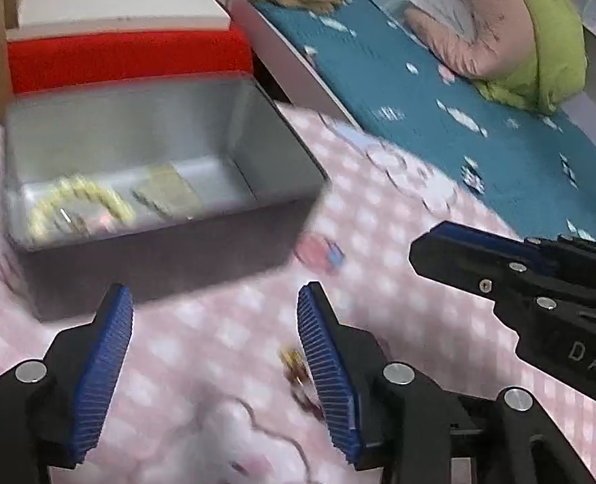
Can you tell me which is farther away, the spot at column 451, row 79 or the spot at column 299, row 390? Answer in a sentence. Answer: When the spot at column 451, row 79 and the spot at column 299, row 390 are compared by camera distance, the farther is the spot at column 451, row 79.
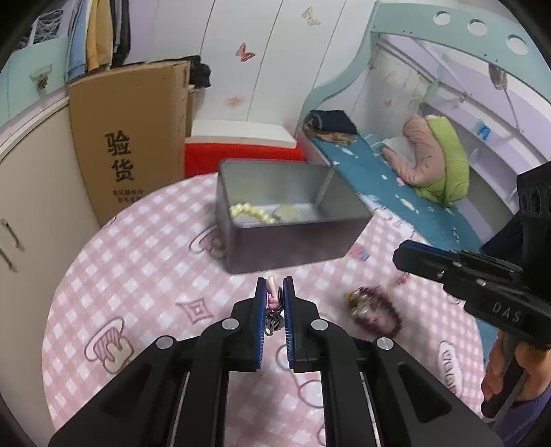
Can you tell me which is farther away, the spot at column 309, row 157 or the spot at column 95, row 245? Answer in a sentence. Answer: When the spot at column 309, row 157 and the spot at column 95, row 245 are compared by camera distance, the farther is the spot at column 309, row 157.
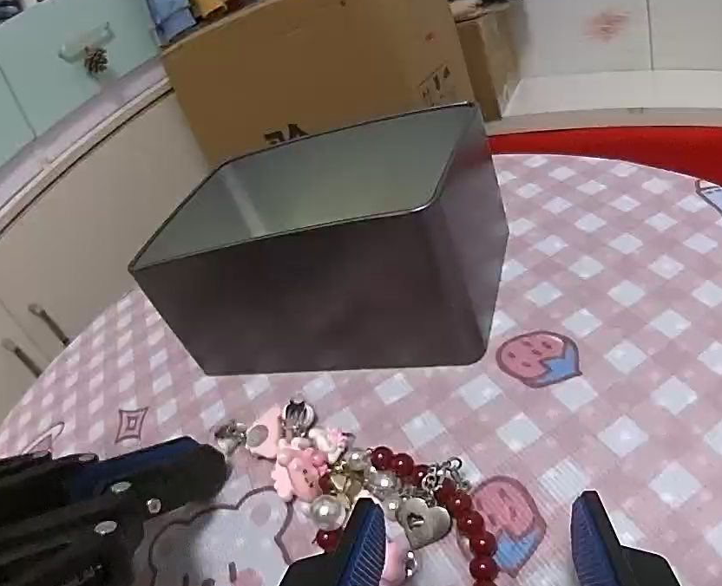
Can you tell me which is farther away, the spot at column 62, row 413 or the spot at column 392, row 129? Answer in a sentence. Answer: When the spot at column 62, row 413 and the spot at column 392, row 129 are compared by camera distance, the farther is the spot at column 62, row 413.
